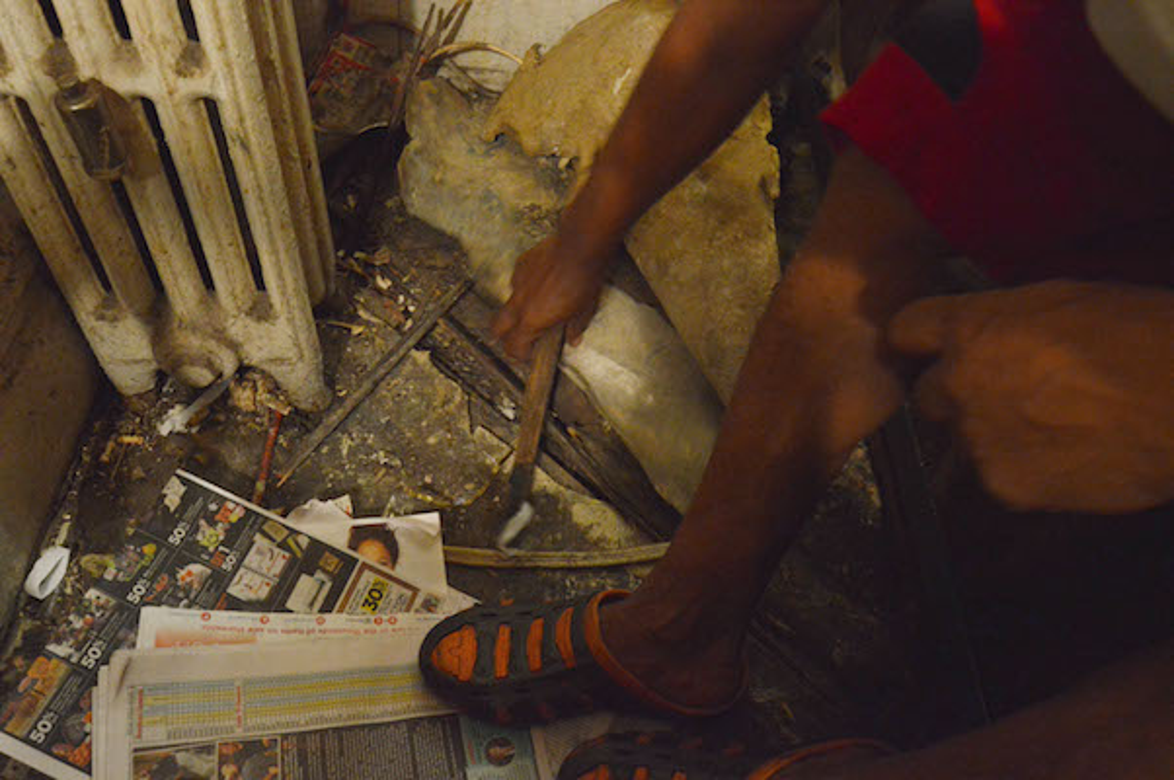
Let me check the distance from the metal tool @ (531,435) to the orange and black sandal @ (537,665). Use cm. 27.6 cm
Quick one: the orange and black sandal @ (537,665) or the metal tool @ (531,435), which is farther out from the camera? the metal tool
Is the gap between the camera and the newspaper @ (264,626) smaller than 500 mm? no
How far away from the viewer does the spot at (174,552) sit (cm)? 97.2 cm
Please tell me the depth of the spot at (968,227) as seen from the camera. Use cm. 72.8 cm
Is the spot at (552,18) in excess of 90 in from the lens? no
